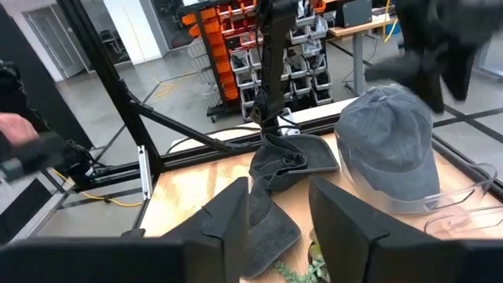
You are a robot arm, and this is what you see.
Euclidean distance, fingertips → the hat located at x=383, y=126 in cm? -> 37.7
